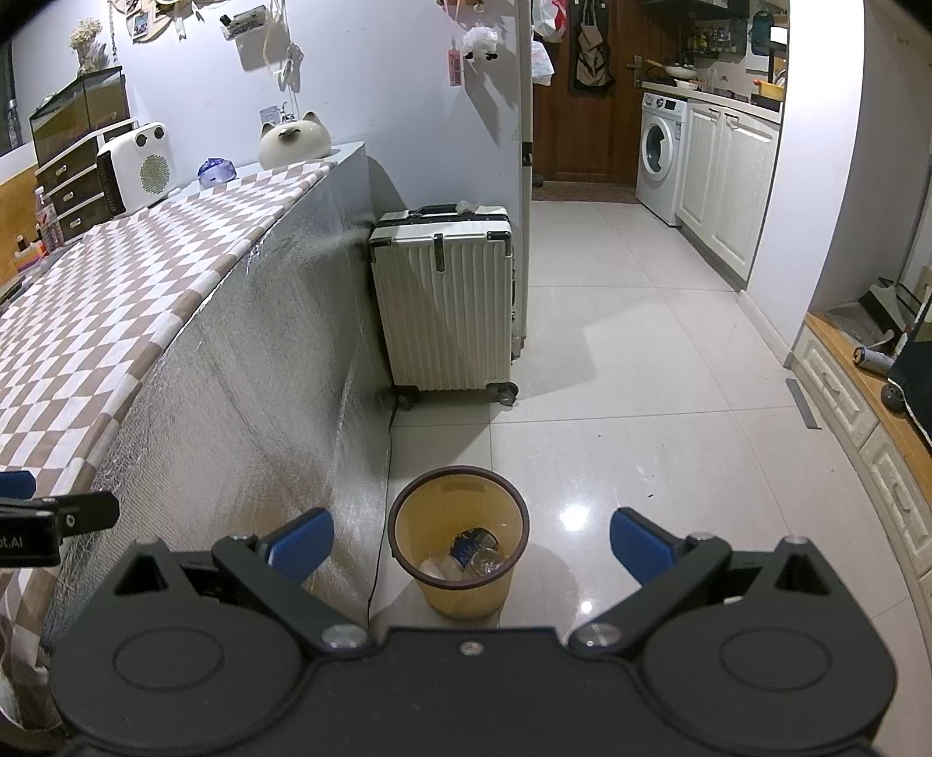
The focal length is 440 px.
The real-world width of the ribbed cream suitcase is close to 13 inches.
